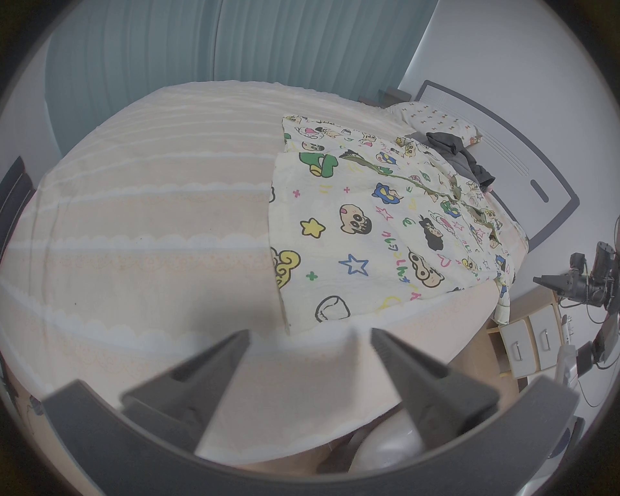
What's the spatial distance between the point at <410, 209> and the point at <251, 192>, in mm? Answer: 214mm.
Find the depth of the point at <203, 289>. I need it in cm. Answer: 10.1cm.
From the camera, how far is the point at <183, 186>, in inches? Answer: 6.0in.
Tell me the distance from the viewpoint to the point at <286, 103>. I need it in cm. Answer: 44.8cm.
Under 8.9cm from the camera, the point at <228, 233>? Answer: No.
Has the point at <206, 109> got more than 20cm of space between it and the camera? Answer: Yes.
